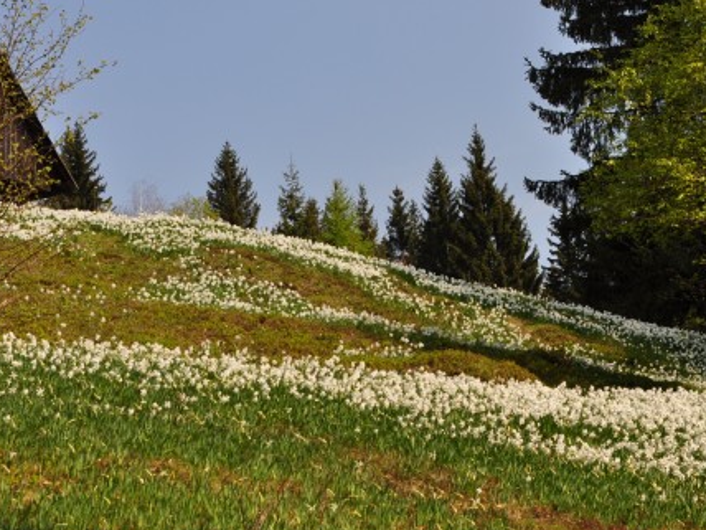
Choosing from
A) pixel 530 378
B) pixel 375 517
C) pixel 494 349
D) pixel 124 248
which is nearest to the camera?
pixel 375 517

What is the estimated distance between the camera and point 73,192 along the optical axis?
42132 mm

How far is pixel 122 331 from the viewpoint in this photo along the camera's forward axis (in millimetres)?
19234

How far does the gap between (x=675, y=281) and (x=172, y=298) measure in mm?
19634

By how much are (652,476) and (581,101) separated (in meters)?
31.9

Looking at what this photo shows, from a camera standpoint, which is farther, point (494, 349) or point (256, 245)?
point (256, 245)

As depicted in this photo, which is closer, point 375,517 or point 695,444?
point 375,517

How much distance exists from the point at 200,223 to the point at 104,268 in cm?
1030

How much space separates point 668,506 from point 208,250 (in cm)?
2453

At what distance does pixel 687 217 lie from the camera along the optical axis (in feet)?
70.4

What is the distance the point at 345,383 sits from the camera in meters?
14.5

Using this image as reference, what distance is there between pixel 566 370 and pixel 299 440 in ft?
39.3

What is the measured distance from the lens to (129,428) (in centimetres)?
966

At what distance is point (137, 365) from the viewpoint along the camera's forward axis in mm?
13756

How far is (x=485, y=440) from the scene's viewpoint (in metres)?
11.9

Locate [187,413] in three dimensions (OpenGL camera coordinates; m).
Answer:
(-2.22, -1.99, -11.18)

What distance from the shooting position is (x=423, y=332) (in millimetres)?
24422

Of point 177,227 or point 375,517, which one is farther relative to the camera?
point 177,227

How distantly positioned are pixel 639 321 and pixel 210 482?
104 ft

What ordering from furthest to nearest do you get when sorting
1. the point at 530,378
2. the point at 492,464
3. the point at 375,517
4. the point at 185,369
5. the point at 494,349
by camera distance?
1. the point at 494,349
2. the point at 530,378
3. the point at 185,369
4. the point at 492,464
5. the point at 375,517

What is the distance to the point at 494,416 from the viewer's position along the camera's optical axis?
13.0m

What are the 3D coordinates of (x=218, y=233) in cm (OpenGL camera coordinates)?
(-569, 132, -3555)

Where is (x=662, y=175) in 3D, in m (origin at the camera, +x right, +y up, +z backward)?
(8.01, 2.30, -21.86)
